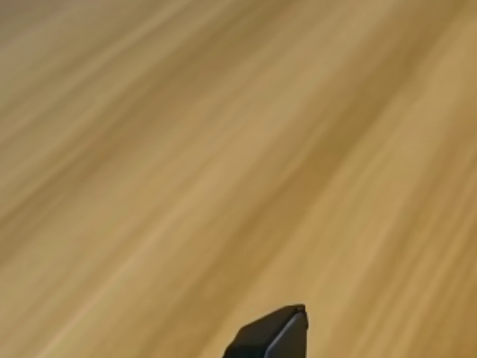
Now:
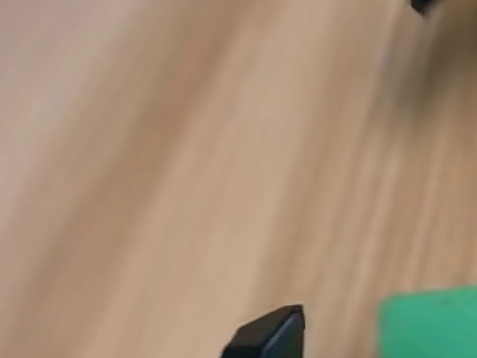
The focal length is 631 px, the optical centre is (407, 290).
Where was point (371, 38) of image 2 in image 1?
out of view
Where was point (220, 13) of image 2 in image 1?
[380, 91]
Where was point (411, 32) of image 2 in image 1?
out of view
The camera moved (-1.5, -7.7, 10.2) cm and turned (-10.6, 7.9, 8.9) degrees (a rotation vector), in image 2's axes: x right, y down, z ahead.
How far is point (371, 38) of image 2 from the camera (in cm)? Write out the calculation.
Match in image 1: out of view, so can't triangulate
Estimated depth ≈ 30.0 cm
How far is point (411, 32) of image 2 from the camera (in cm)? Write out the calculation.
Match in image 1: out of view, so can't triangulate
Estimated depth ≈ 29.9 cm
